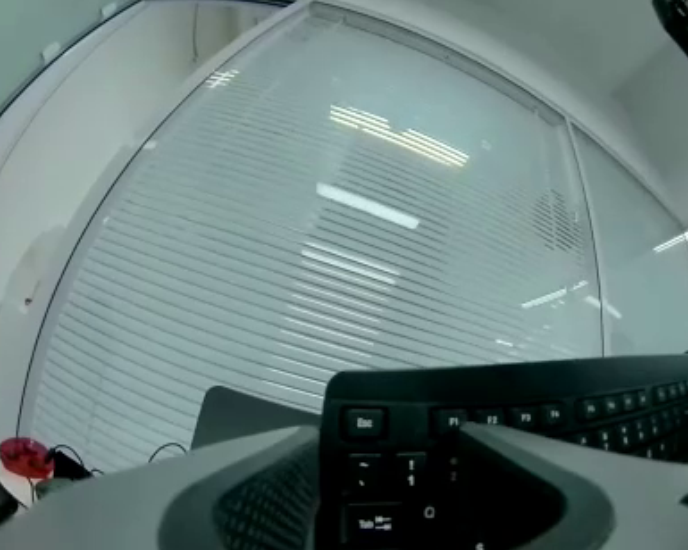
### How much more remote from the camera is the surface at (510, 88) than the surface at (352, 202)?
approximately 0.358 metres

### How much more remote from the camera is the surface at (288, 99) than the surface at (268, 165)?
approximately 0.088 metres

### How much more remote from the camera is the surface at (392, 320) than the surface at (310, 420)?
approximately 0.128 metres

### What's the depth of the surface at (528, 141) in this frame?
approximately 0.795 metres

